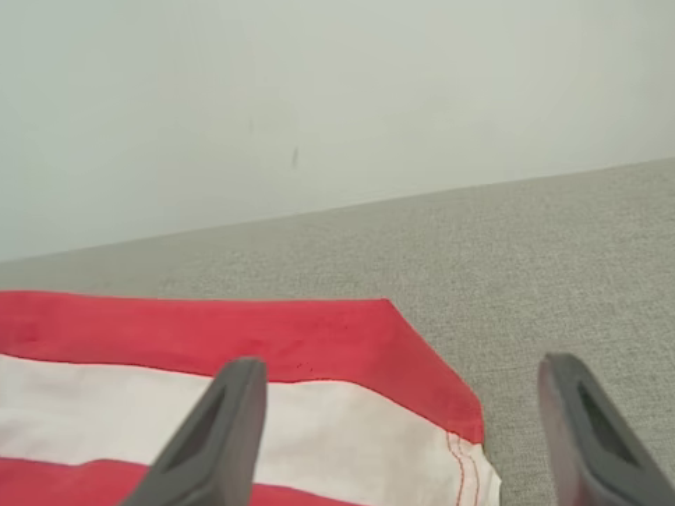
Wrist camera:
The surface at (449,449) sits 22.2 cm from the camera.
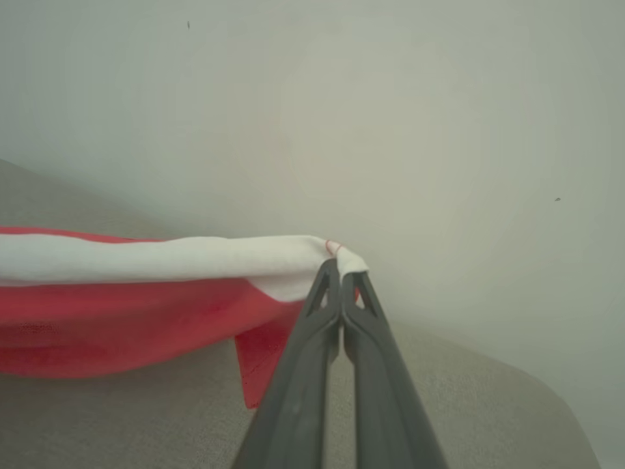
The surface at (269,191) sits 54.1 cm from the camera.
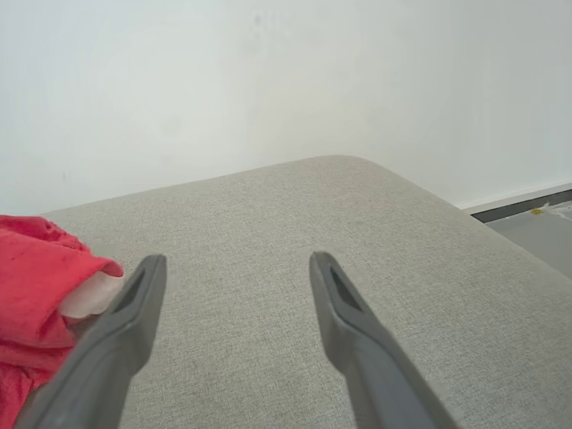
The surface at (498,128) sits 85.0 cm from the camera.
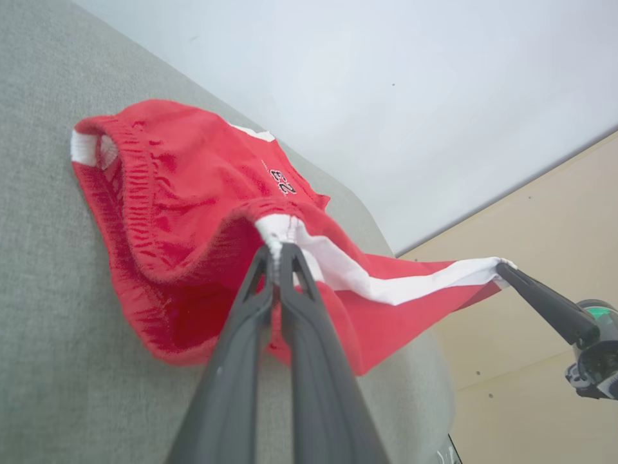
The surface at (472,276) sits 29.2 cm from the camera.
